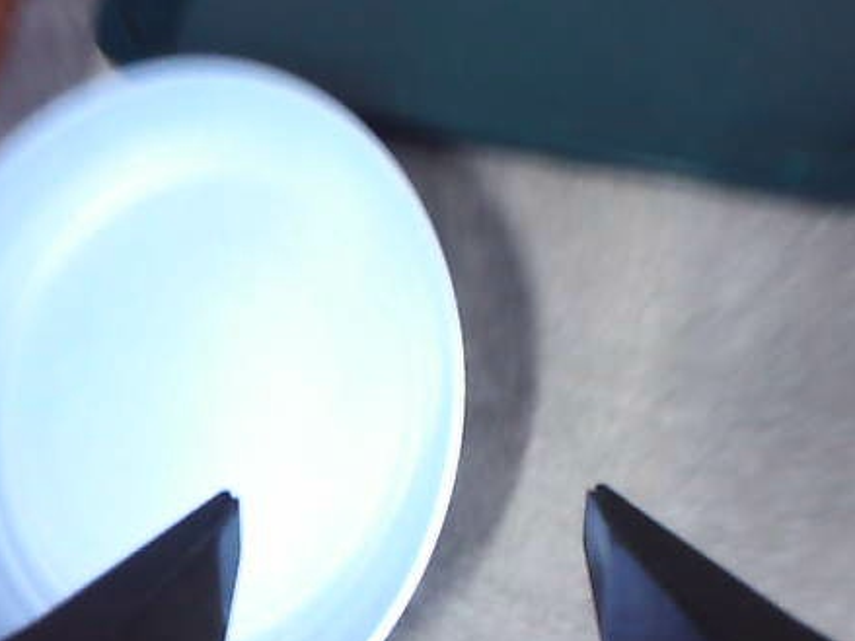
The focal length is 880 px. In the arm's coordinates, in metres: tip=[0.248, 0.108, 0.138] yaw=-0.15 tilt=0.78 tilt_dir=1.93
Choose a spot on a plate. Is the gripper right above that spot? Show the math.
Plate: at (182, 299)
Where the gripper would land: (605, 542)
Gap right in the image: about -0.131 m
Gap up in the image: about 0.076 m
Image right, in the arm's axes = (cos(yaw), sin(yaw)) = (cos(-0.15), sin(-0.15)) = (0.989, -0.149)
Image up, in the arm's axes = (-sin(yaw), cos(yaw)) = (0.149, 0.989)
Move = gap right * image right + gap up * image up = -0.131 * (0.989, -0.149) + 0.076 * (0.149, 0.989) = (-0.118, 0.095) m
New position = tip + move = (0.248, 0.108) + (-0.118, 0.095) = (0.130, 0.203) m
Distance to move = sqrt((-0.118)^2 + 0.095^2) = 0.151 m
Lined up (within 0.02 m)? 0.151 >= 0.02, so no
